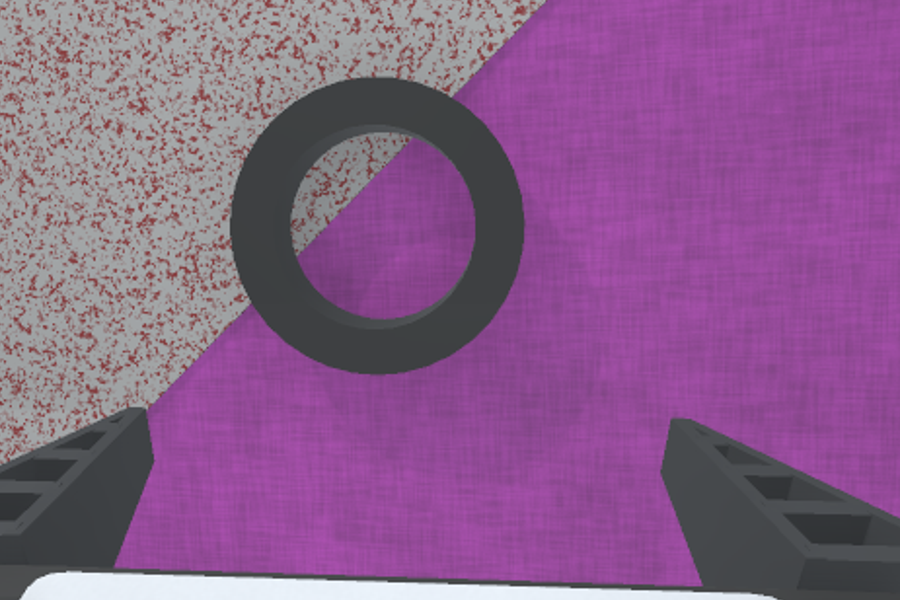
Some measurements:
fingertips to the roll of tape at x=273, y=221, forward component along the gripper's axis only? 12.5 cm
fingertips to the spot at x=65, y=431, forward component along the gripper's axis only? 12.9 cm
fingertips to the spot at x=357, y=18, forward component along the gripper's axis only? 17.1 cm
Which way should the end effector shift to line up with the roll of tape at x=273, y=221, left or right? left
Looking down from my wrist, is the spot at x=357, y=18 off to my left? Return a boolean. true
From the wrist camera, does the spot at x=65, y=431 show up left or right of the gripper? left
